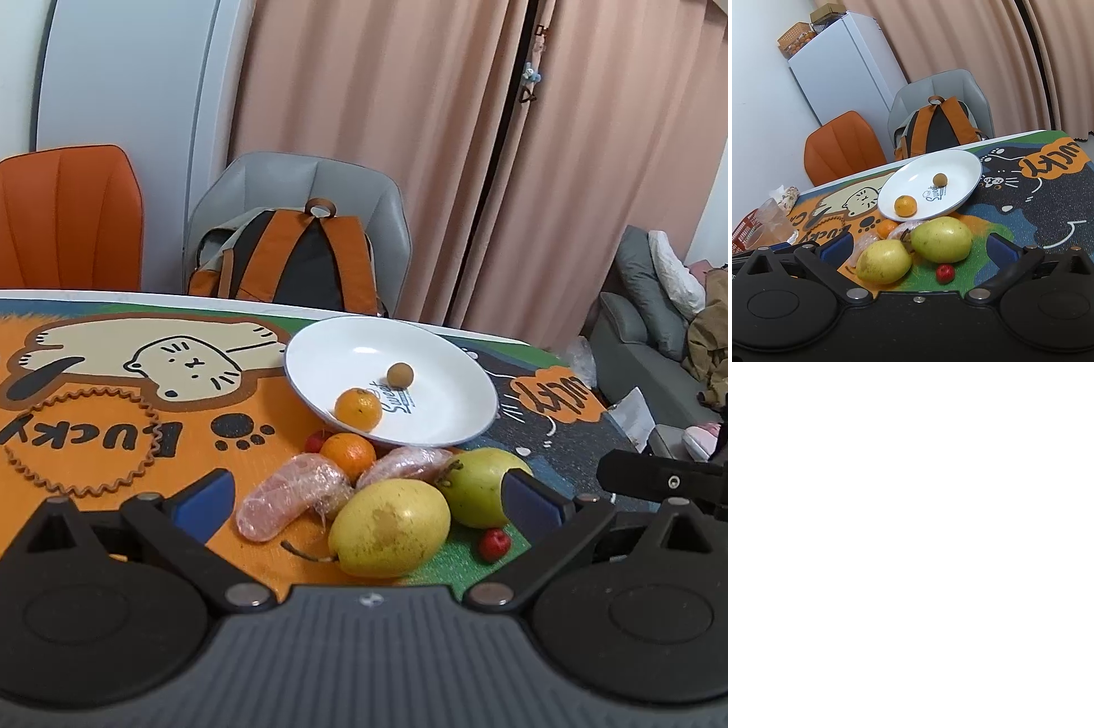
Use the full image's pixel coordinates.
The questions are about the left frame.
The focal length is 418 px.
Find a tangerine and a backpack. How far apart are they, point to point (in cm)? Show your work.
Tangerine: at (358, 409), depth: about 33.5 cm
Backpack: at (296, 258), depth: about 74.2 cm
Difference in the image plane: about 27.1 cm
Depth difference = 74.2 - 33.5 = 40.7 cm
Total distance = sqrt(difference in the image plane^2 + depth difference^2) = sqrt(27.1^2 + 40.7^2) = 48.9 cm
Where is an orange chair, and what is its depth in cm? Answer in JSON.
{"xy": [58, 219], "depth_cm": 74.8}
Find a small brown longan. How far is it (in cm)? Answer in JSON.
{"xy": [400, 374], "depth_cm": 41.5}
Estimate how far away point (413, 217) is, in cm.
154.6
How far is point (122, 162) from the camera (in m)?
0.78
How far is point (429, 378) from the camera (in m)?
0.45
